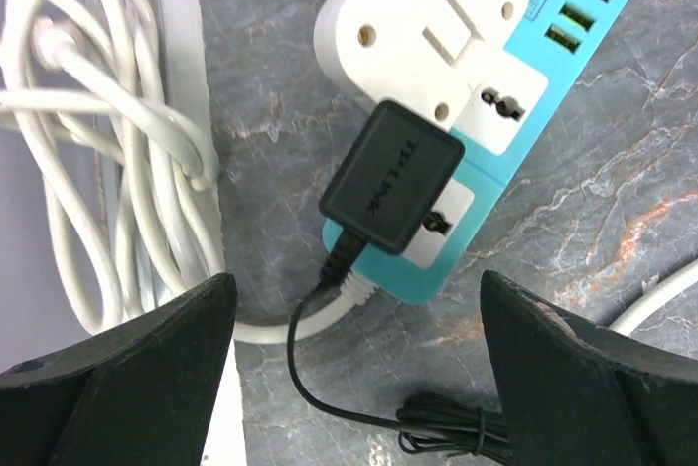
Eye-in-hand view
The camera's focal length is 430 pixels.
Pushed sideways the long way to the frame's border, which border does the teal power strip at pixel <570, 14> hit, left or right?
left
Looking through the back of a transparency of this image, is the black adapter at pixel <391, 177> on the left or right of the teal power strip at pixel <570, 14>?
right
